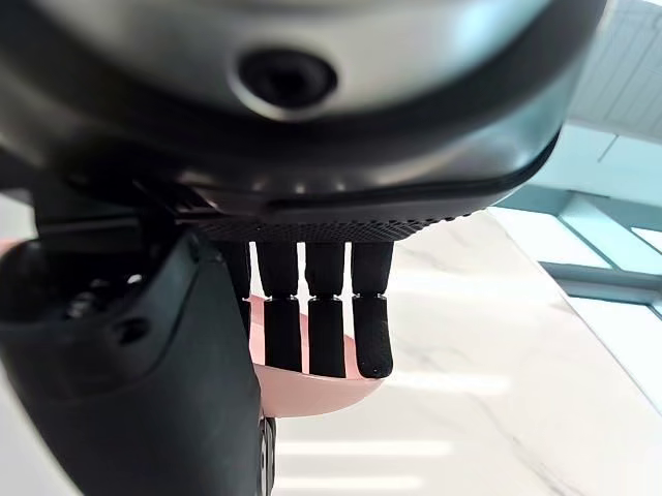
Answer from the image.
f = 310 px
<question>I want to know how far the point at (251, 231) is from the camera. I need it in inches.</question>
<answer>It's about 3.2 in away.</answer>
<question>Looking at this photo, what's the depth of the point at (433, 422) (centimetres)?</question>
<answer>I'd estimate 48.6 cm.</answer>
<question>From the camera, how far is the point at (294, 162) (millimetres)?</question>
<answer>The camera is 54 mm from the point at (294, 162).</answer>
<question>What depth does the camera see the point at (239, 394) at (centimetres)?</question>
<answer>It's 7.1 cm away.</answer>
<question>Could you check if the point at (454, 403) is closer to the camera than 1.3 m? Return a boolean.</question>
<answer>true</answer>
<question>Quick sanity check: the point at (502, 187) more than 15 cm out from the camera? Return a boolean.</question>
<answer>false</answer>
